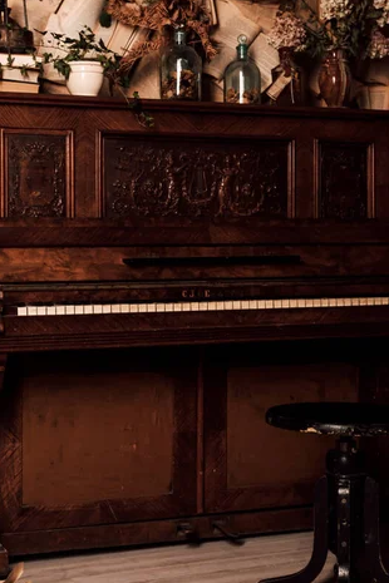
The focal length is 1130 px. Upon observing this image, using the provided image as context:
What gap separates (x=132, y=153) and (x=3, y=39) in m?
0.61

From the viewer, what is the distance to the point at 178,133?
4143 mm

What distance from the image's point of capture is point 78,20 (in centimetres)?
439

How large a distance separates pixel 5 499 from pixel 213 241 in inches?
45.8

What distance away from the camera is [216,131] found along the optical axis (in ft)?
13.8

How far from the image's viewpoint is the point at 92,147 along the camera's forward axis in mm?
4048

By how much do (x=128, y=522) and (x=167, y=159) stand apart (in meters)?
1.32

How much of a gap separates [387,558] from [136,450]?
0.96 meters

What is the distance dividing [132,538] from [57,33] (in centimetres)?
192

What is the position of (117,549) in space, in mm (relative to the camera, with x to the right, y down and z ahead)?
(-278, 931, 4113)

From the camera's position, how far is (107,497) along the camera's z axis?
4.07 meters

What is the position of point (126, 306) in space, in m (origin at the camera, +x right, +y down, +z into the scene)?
(-0.22, 0.05, 3.64)

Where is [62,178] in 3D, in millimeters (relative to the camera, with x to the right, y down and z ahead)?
(-469, -400, 4013)

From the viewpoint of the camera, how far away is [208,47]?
4.44 metres

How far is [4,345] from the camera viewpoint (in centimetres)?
347

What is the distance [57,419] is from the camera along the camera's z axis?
398cm

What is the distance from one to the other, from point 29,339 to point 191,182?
103cm

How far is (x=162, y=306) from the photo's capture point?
367 centimetres
